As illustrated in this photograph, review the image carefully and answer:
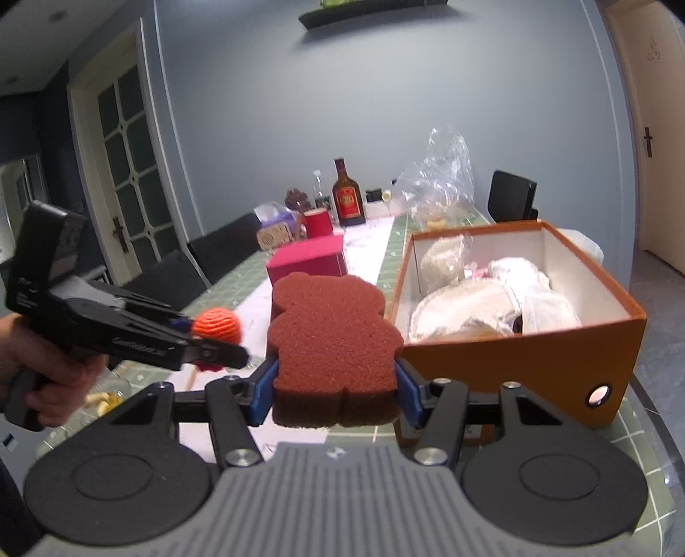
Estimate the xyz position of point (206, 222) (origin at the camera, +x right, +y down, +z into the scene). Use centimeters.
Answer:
(-64.9, -32.7, 148.9)

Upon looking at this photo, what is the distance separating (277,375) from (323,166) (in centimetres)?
124.7

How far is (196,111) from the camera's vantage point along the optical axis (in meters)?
1.256

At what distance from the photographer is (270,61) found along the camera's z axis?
3.611ft

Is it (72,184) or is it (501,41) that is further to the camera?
(72,184)

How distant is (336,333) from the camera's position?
0.148 meters

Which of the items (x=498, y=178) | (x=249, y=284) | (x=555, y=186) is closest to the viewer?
(x=249, y=284)

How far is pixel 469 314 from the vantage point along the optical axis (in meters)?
0.328

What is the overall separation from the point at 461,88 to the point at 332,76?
513mm

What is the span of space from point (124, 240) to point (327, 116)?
61.36 inches

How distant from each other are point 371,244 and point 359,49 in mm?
839

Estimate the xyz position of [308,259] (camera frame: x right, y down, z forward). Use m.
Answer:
(-0.043, -0.041, 0.468)

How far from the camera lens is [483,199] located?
3.820 feet

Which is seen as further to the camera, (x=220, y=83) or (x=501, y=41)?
(x=220, y=83)

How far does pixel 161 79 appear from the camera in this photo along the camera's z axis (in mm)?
1201

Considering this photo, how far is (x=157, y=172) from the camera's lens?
1539 millimetres

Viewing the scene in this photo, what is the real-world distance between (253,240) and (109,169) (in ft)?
4.496

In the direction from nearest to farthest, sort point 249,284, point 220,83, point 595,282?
point 595,282, point 249,284, point 220,83

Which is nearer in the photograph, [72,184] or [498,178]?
[498,178]

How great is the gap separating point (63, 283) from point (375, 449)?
23.3 centimetres

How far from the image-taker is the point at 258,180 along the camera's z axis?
133.5 centimetres

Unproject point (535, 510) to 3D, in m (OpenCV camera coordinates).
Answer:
(0.034, 0.038, 0.037)

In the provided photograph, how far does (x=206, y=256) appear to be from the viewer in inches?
37.87
